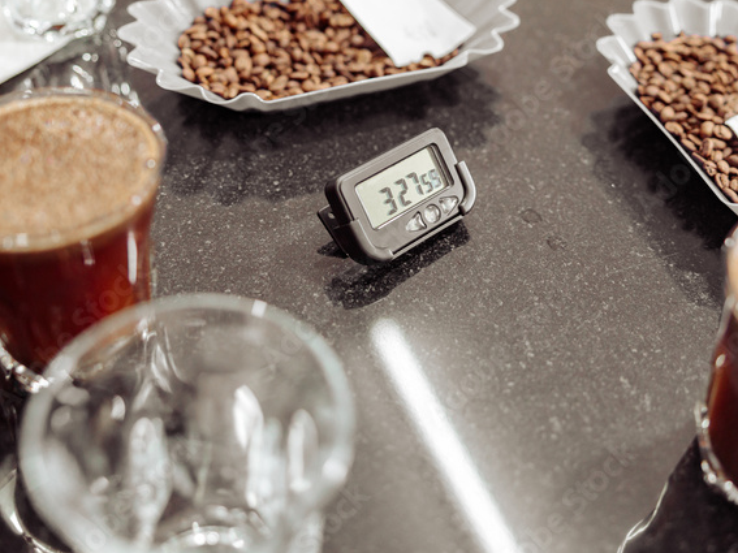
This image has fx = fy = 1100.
Is the coffee bean tray with label at [298, 30] at a shallower depth than the spot at [660, 273]? Answer yes or no.
Answer:
No.
Check: the spot at [622, 152] nearer than 9 inches to camera? Answer yes or no.
Answer:
No.
Estimate the camera's range to the spot at [422, 428].
Answer:
Around 16.0 inches.
Tell me the distance from the viewpoint to the spot at [604, 164].
Answer:
Around 20.5 inches.
Between the coffee bean tray with label at [298, 30] and the spot at [422, 428], how far is it?
Answer:
Around 8.8 inches.
What is the distance between the spot at [622, 152] and the spot at [604, 164], measured point to point?
Answer:
Around 0.5 inches.
